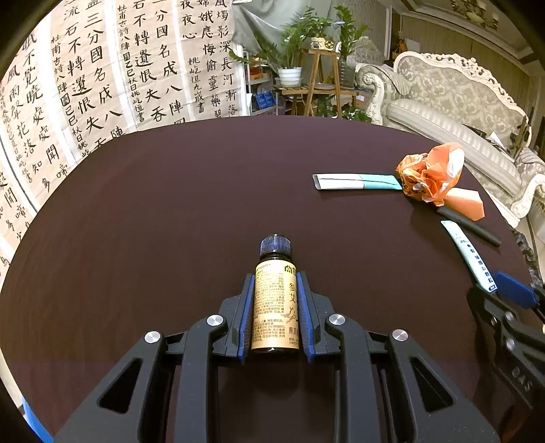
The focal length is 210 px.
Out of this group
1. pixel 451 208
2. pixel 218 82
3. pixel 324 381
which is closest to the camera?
pixel 324 381

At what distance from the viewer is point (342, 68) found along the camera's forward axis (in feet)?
3.381

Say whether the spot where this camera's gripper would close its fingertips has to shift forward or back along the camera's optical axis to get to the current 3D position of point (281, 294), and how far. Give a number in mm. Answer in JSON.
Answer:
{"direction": "back", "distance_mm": 30}

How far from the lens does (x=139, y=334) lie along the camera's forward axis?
100 millimetres

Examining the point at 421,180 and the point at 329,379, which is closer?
the point at 329,379

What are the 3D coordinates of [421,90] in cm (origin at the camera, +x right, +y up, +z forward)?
(141.9, 134.9, 130.1)

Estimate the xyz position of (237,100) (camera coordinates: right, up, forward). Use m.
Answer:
(-0.212, 0.724, 1.000)

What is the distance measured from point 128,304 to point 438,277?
0.749 feet

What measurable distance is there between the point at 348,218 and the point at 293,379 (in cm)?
12.4

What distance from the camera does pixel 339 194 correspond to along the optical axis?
18.1 cm

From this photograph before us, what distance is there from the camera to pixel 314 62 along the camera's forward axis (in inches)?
37.01

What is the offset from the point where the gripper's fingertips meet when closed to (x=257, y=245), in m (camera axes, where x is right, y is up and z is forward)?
(-0.012, 0.023, 0.016)

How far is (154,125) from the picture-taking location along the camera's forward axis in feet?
2.501

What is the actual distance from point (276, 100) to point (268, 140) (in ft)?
4.696

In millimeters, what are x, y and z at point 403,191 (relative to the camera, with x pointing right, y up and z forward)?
(131, 39, 183)

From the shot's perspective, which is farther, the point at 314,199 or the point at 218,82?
the point at 218,82

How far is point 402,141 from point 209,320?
35.5 centimetres

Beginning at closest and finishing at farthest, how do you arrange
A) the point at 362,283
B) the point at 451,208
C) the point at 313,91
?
the point at 362,283 < the point at 451,208 < the point at 313,91

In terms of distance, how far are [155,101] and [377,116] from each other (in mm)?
1555

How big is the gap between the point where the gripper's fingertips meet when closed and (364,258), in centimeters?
6.5

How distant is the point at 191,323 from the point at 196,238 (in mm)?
66

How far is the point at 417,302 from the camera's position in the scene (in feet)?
0.362

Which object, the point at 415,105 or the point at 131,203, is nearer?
the point at 131,203

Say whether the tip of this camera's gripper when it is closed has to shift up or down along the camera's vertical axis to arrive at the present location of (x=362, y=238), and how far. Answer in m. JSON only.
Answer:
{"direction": "up", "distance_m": 0.028}

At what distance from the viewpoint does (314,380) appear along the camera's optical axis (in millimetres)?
87

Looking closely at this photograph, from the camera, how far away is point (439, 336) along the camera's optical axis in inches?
3.61

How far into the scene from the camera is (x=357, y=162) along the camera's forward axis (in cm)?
22.0
